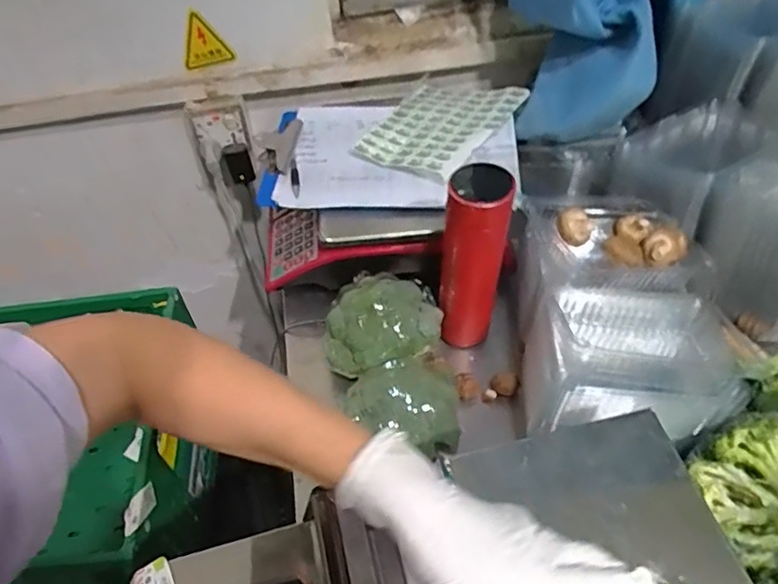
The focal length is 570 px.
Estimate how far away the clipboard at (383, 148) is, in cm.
75.8
